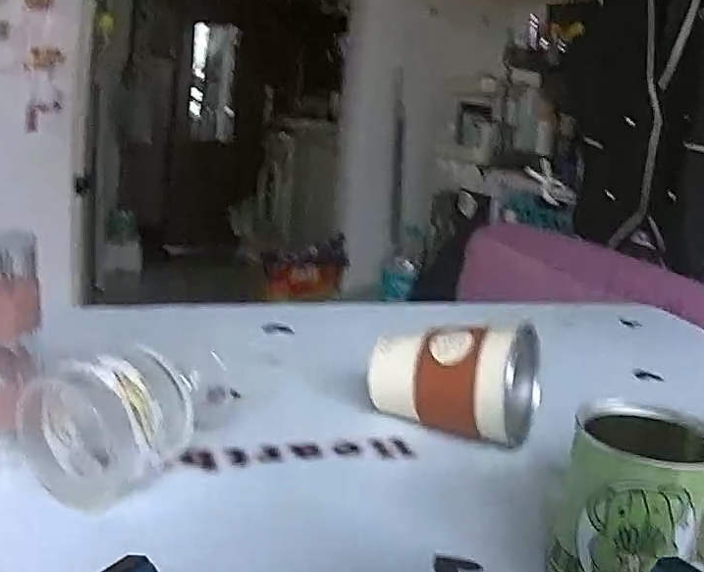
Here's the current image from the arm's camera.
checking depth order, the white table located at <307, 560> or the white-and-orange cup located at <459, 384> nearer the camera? The white table
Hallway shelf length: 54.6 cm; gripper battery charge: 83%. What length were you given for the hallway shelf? The hallway shelf is 54.6 cm long.
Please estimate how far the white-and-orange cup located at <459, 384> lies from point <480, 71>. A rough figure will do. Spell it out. Two hundred forty centimetres
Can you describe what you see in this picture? A white tabletop holds a clear plastic container lying on its side, a tipped-over cream cup with a reddish-brown band, and an upright green can, with a pink seat back and a cluttered room behind.
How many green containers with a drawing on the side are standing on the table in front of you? There is one green container with a drawing on its side.
